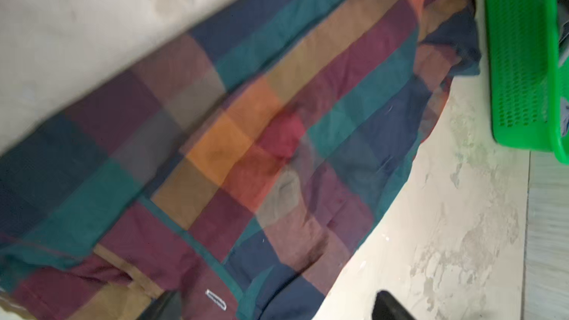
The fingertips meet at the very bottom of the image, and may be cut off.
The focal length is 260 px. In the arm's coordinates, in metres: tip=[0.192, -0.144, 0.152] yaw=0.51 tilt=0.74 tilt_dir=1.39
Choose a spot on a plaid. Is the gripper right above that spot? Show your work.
Plaid: at (213, 181)
Going straight down, the gripper lands at: (191, 239)
Gap right in the image ~ 0.015 m
Gap up in the image ~ 0.043 m
Image right, in the arm's axes = (cos(yaw), sin(yaw)) = (cos(0.51), sin(0.51)) = (0.873, 0.488)
Image up, in the arm's axes = (-sin(yaw), cos(yaw)) = (-0.488, 0.873)
Move = gap right * image right + gap up * image up = 0.015 * (0.873, 0.488) + 0.043 * (-0.488, 0.873) = (-0.008, 0.045) m
Goal = tip + move = (0.192, -0.144) + (-0.008, 0.045) = (0.184, -0.099) m
Distance to move = sqrt((-0.008)**2 + 0.045**2) = 0.046 m
Lined up (within 0.02 m)? 0.046 >= 0.02, so no
